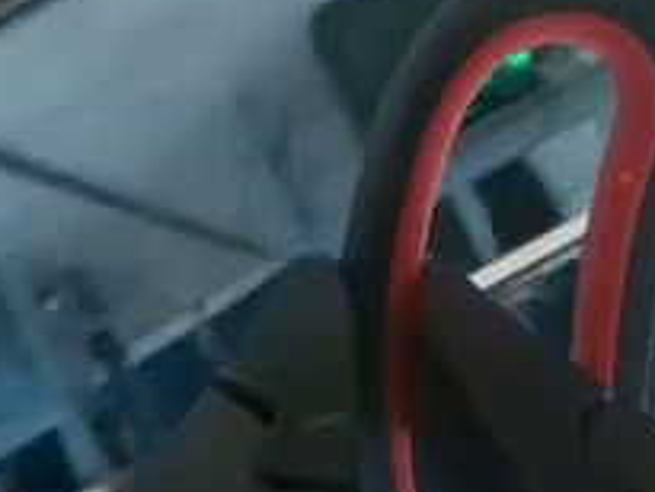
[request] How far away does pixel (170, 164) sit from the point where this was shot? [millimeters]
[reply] 3316 mm
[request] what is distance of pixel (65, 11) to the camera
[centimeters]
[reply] 212.2 cm
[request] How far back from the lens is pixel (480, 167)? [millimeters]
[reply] 2824 mm
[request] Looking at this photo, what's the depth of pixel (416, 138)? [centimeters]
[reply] 9.9 cm
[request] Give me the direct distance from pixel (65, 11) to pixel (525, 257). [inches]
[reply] 52.2 in
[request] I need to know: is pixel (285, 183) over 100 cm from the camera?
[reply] yes
